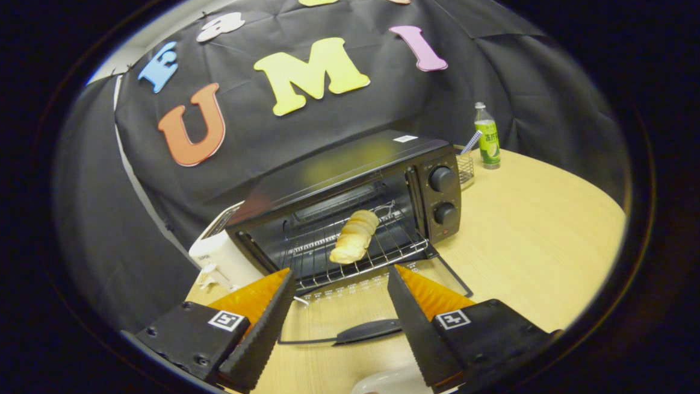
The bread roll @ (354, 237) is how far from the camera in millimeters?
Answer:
around 270 millimeters
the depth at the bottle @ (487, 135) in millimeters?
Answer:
around 392 millimeters
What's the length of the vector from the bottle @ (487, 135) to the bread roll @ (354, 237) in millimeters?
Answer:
around 446 millimeters
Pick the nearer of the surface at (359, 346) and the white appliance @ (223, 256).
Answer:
the surface at (359, 346)
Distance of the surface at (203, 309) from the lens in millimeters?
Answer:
around 59 millimeters
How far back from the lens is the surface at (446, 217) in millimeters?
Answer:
around 255 millimeters
